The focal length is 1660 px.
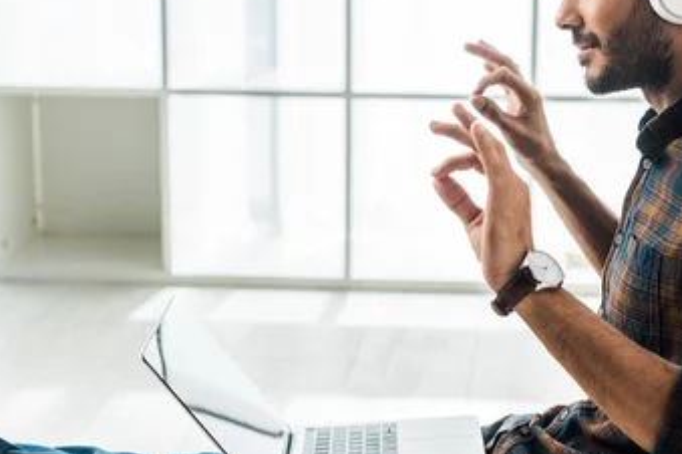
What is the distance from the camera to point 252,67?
441 centimetres

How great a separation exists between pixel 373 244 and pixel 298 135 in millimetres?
352

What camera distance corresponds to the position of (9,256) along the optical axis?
4.62 meters

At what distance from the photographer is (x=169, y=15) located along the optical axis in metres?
4.40

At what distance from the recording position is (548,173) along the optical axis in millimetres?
2244

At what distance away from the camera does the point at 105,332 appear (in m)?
3.89

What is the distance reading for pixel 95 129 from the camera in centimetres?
491

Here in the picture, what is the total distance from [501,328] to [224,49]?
108cm

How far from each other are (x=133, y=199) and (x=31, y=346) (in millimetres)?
1273

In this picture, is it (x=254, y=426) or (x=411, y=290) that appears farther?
(x=411, y=290)

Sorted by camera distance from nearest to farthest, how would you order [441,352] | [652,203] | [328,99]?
[652,203] < [441,352] < [328,99]

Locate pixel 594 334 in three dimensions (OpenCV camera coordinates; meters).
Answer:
(0.26, 0.11, 1.69)

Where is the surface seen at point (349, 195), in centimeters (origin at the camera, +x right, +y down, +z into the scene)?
(2, -8, 444)

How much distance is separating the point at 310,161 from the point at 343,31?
14.0 inches

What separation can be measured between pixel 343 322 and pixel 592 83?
7.01 feet

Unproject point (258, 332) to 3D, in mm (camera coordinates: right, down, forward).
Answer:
(-193, 248, 3920)

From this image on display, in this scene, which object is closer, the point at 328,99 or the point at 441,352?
the point at 441,352

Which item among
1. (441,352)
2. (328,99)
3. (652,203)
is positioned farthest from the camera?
(328,99)

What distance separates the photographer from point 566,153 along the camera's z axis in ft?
14.2

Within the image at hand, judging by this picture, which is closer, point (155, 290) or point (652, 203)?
point (652, 203)

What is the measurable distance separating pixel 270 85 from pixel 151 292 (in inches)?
24.7

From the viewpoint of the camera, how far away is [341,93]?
438cm

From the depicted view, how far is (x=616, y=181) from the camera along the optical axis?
4.32m
